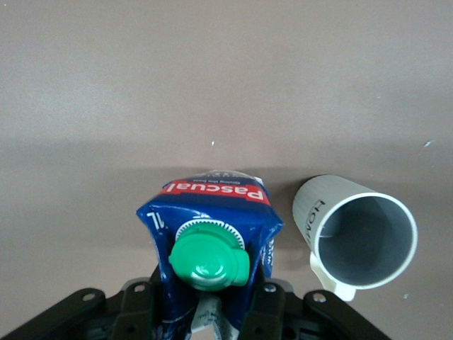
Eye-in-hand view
Prompt: Which direction word would guide someone correctly about where the cup is relative to the round green cap at x=208, y=258, left or right?
Response: Right

Prompt: Would the claim 'the cup sits to the left of the round green cap at x=208, y=258 from the camera's view' be a mistake?
Response: Yes

